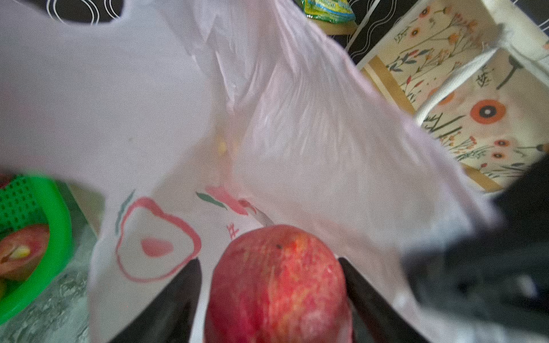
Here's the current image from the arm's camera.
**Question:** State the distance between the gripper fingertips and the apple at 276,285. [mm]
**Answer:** About 34 millimeters straight-line.

